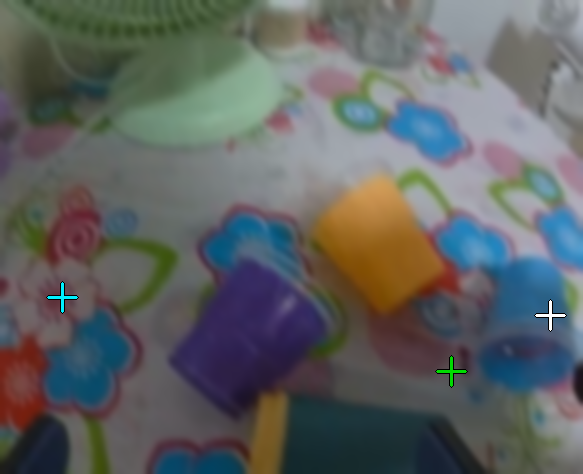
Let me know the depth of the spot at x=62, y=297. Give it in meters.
Roughly 0.285 m.

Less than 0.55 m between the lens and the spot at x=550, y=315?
Yes.

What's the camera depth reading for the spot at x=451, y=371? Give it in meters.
Roughly 0.277 m.

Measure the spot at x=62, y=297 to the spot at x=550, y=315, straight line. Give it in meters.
Roughly 0.322 m.

